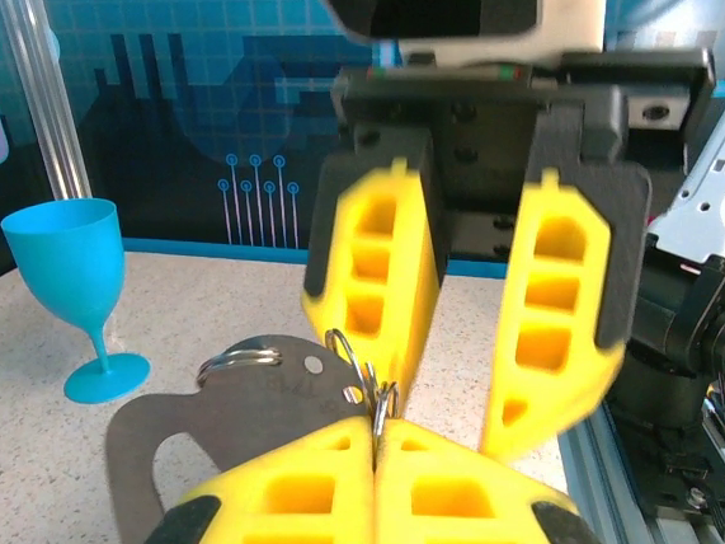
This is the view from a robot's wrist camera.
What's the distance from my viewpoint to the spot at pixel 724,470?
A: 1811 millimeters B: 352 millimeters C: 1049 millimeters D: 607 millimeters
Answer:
B
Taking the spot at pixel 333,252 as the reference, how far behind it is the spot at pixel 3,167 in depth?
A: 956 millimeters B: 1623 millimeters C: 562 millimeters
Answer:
C
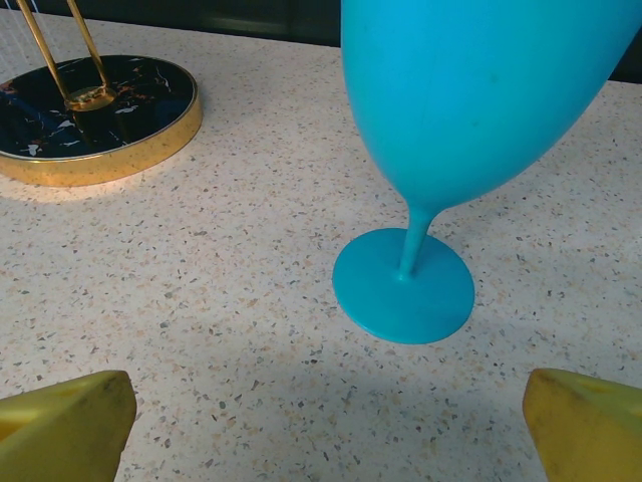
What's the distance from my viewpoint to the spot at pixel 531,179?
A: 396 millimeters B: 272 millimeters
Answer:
B
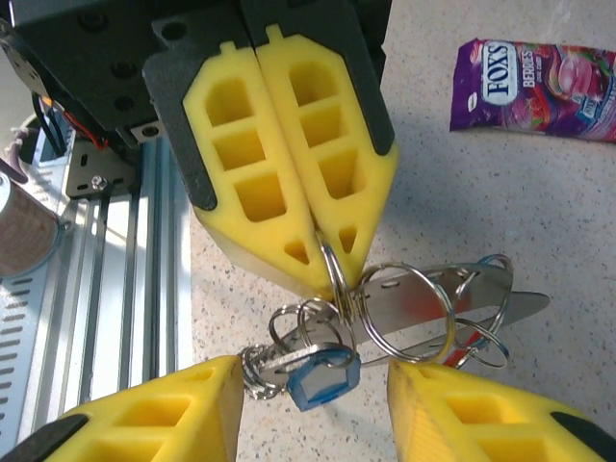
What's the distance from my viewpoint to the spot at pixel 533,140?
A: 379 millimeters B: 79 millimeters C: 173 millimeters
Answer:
A
